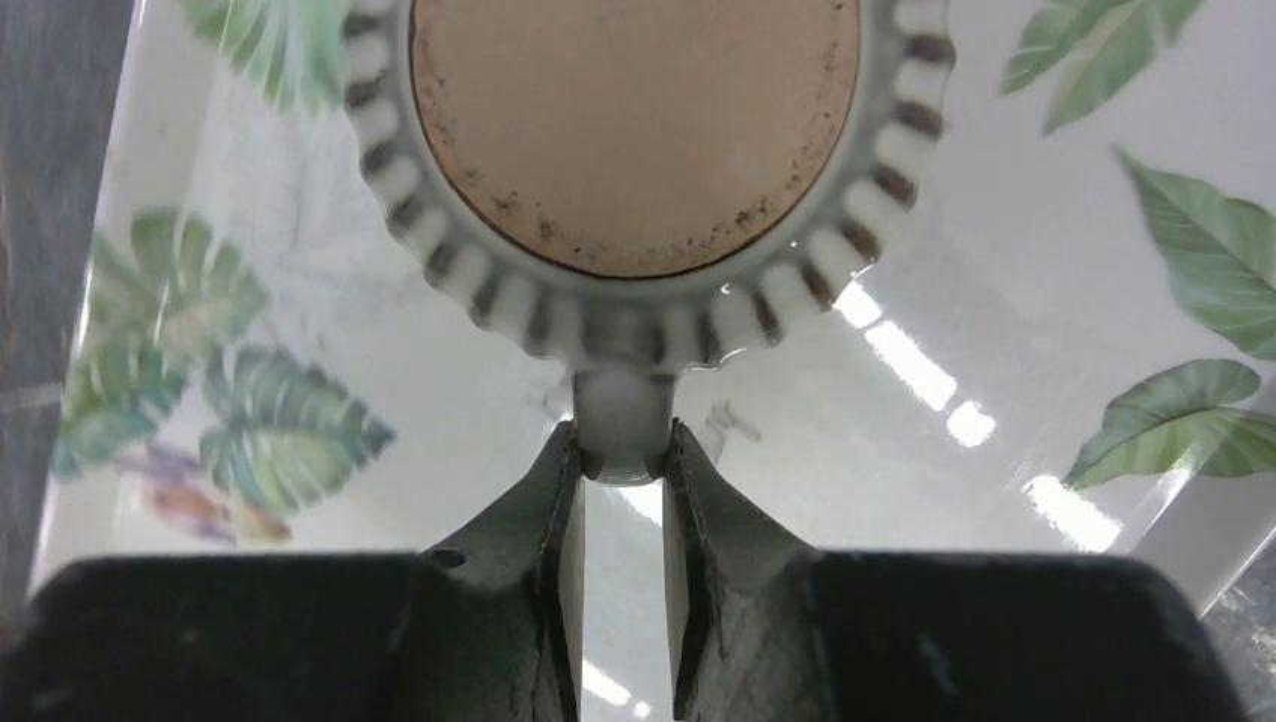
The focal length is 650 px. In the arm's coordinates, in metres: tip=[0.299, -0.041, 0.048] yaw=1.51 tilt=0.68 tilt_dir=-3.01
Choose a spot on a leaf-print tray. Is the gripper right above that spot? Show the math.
Leaf-print tray: at (1016, 405)
Going straight down, the gripper lands at: (627, 436)
Error right in the image ≈ 0.096 m
Error up in the image ≈ 0.001 m
Image right, in the arm's axes = (cos(yaw), sin(yaw)) = (cos(1.51), sin(1.51)) = (0.061, 0.998)
Image up, in the arm's axes = (-sin(yaw), cos(yaw)) = (-0.998, 0.061)
Move = error right × image right + error up × image up = 0.096 × (0.061, 0.998) + 0.001 × (-0.998, 0.061) = (0.005, 0.096) m
New position = tip + move = (0.299, -0.041) + (0.005, 0.096) = (0.304, 0.055) m
Length of the move = √(0.005² + 0.096²) = 0.096 m
Lined up (within 0.02 m)? 0.096 ≥ 0.02, so no
